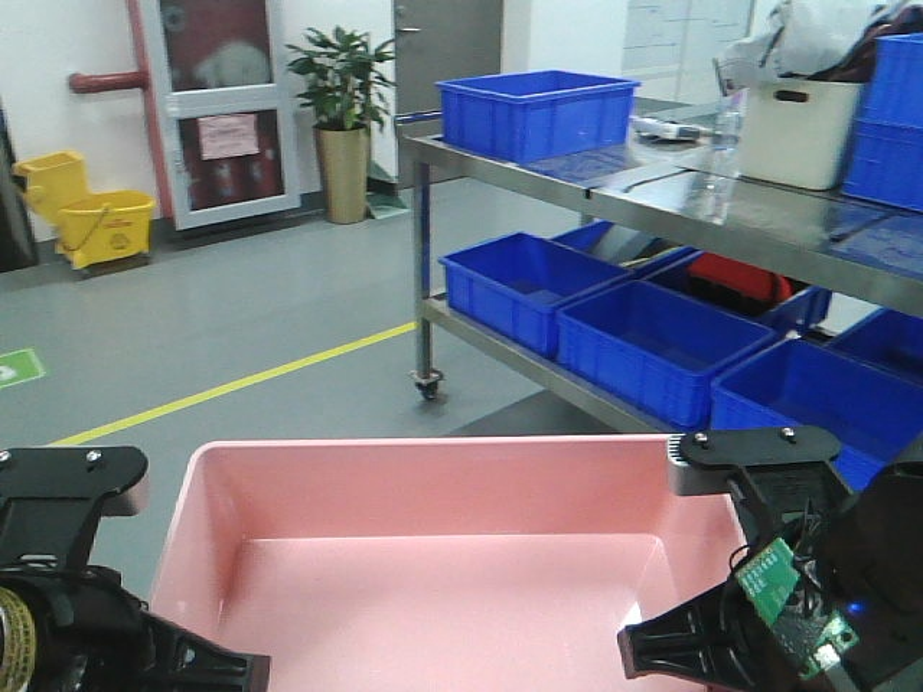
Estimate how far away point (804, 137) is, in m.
1.582
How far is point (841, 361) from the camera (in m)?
1.564
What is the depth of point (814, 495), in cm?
33.3
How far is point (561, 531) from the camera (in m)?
0.504
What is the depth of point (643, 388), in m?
1.679
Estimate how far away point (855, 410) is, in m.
1.582
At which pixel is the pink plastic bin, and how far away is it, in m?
(384, 564), 0.487 m
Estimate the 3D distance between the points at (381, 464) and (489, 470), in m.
0.070
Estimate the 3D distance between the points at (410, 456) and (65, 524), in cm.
20.2
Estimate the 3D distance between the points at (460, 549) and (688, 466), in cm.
20.7
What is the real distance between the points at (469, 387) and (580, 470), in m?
2.003
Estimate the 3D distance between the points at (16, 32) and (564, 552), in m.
3.758
